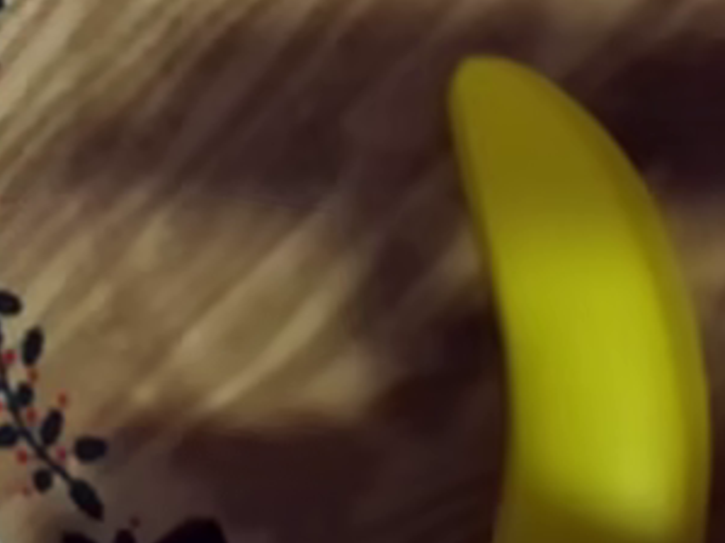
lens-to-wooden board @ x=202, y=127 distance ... 17.1 cm
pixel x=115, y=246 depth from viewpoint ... 17.3 cm
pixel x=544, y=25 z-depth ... 15.8 cm
